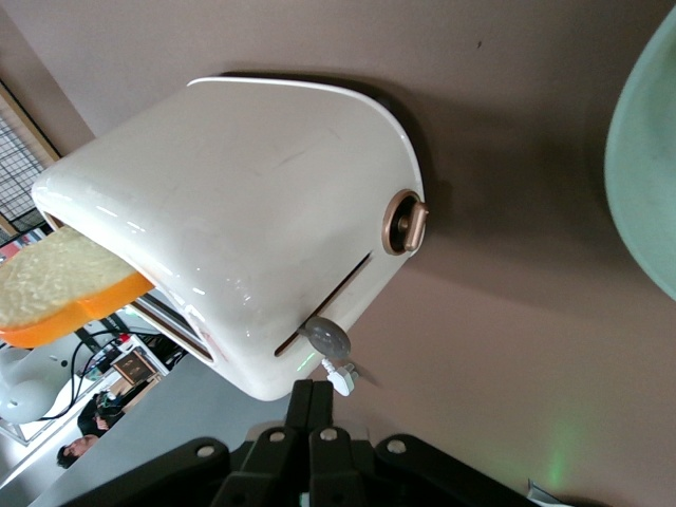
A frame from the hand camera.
- Estimate depth: the round knob at 406,222.
- ~23.5 cm
- Estimate depth: the toaster button at 325,338.
- ~18.3 cm
- Estimate depth: the spot at pixel 618,342.
- ~25.3 cm
- Estimate depth: the spot at pixel 207,79.
- ~30.5 cm
